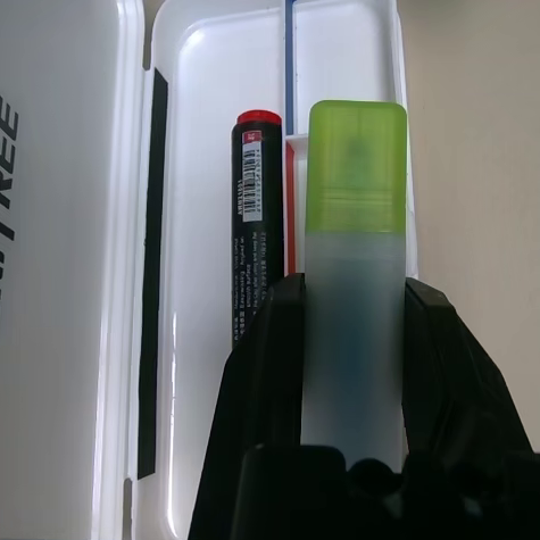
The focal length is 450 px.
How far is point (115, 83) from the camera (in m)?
0.15
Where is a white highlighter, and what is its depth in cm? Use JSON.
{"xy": [354, 226], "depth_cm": 11.2}
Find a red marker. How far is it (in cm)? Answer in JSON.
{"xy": [257, 239], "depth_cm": 13.9}
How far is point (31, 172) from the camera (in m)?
0.11
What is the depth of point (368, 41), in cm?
15.9
